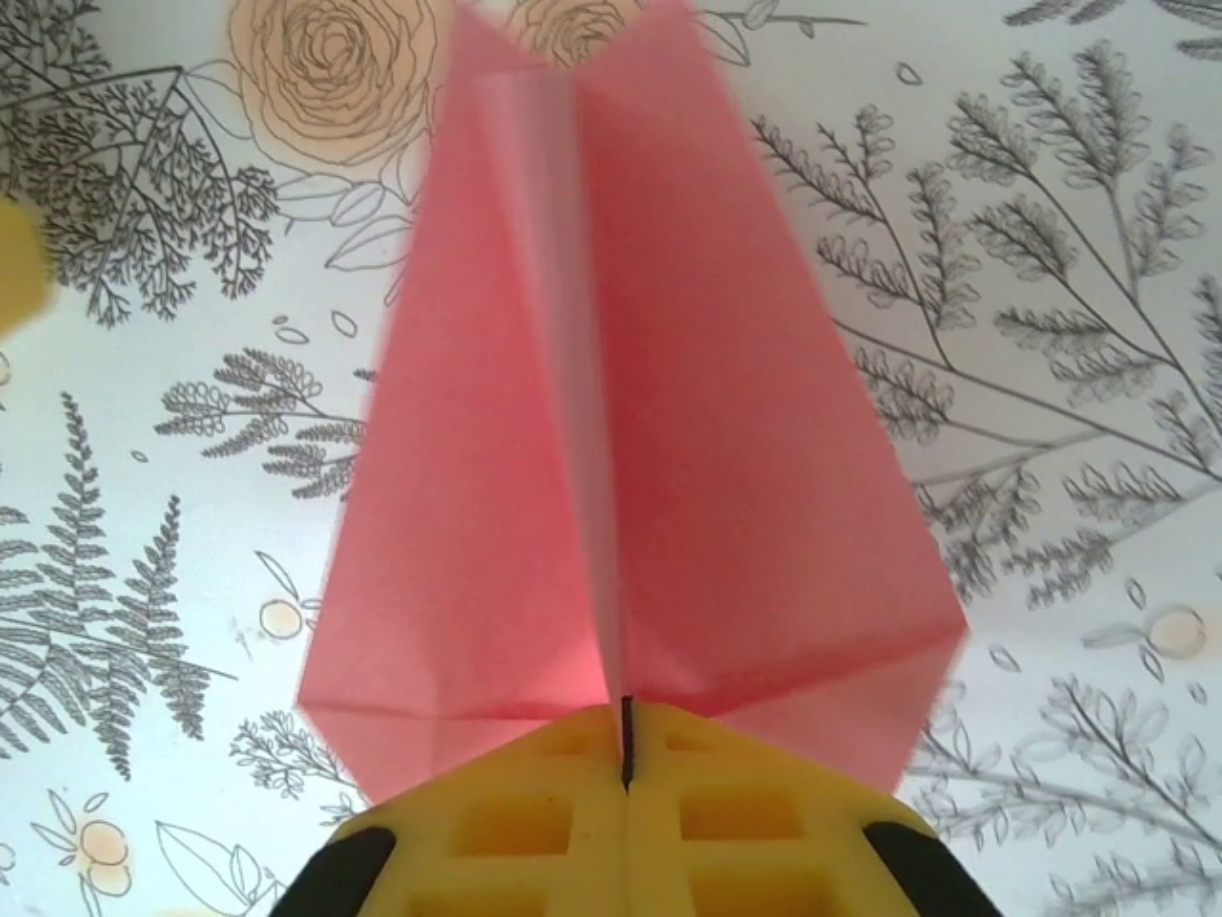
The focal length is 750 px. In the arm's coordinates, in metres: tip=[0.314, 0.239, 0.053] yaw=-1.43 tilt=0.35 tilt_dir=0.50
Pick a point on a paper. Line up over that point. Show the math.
Paper: at (625, 447)
Where the gripper would land: (651, 634)
Error right in the picture ≈ -0.003 m
Error up in the picture ≈ 0.033 m
Picture right, in the arm's axes = (cos(yaw), sin(yaw)) = (cos(-1.43), sin(-1.43)) = (0.140, -0.990)
Picture up, in the arm's axes = (-sin(yaw), cos(yaw)) = (0.990, 0.140)
Move = error right · picture right + error up · picture up = -0.003 · (0.140, -0.990) + 0.033 · (0.990, 0.140) = (0.032, 0.008) m
New position = tip + move = (0.314, 0.239) + (0.032, 0.008) = (0.346, 0.247) m
Distance to move = √(0.032² + 0.008²) = 0.033 m
Lined up to begin with (within 0.02 m)? 0.033 ≥ 0.02, so no
